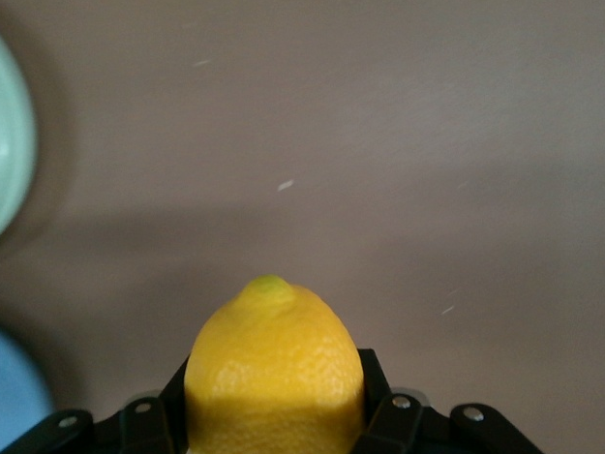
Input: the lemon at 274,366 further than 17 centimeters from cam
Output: No
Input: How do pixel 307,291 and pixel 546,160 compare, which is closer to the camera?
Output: Pixel 307,291
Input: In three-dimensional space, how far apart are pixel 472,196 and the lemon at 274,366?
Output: 22.3 centimeters
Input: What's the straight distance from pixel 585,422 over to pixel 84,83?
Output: 46.8 centimeters
